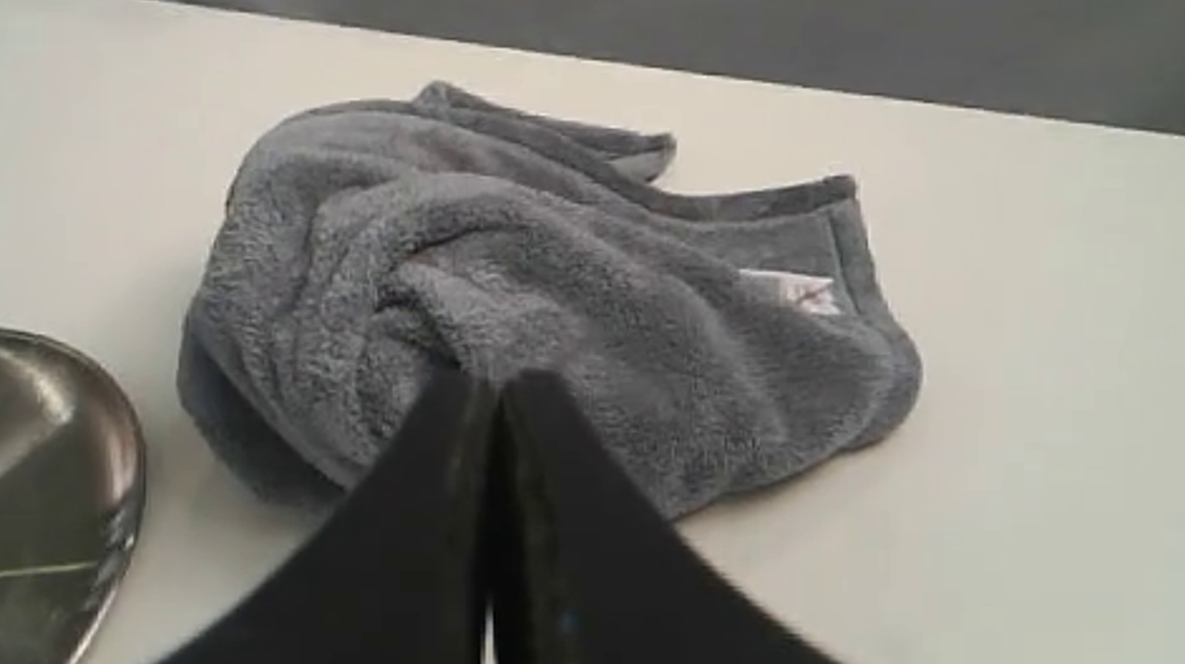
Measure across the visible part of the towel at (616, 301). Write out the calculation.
True span ≈ 28.2 cm
Edge pixels: (200, 288), (889, 311)
Span in the image = √((889 − 200)² + (311 − 288)²) = 689 px
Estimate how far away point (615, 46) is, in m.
1.238
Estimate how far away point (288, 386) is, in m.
0.438
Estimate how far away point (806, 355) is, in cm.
47.5
